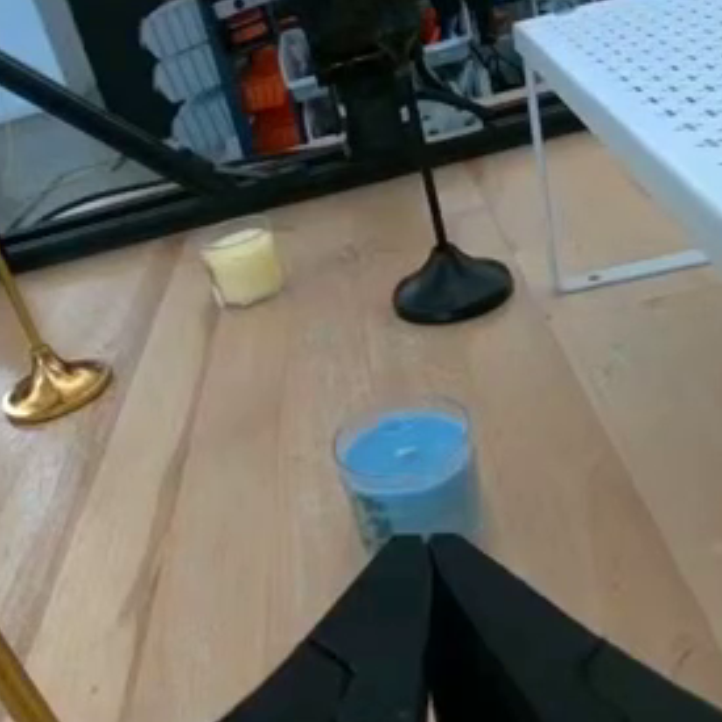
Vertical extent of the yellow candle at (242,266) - 3.8 centimeters
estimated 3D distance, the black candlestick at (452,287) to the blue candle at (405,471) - 20.4 centimeters
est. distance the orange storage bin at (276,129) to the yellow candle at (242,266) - 252.8 centimeters
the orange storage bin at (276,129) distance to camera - 290.2 centimeters
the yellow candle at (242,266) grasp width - 4.1 centimeters
